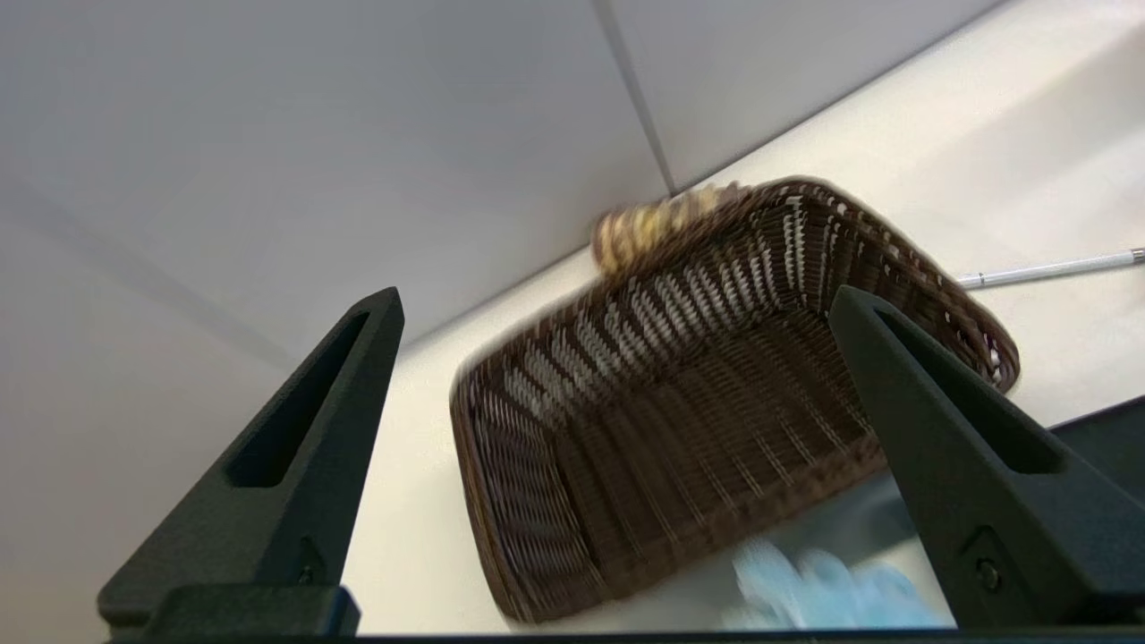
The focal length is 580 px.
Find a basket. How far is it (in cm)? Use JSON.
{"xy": [627, 309], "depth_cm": 42.7}
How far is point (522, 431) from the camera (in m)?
0.434
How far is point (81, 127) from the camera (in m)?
0.383
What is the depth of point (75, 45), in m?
0.355
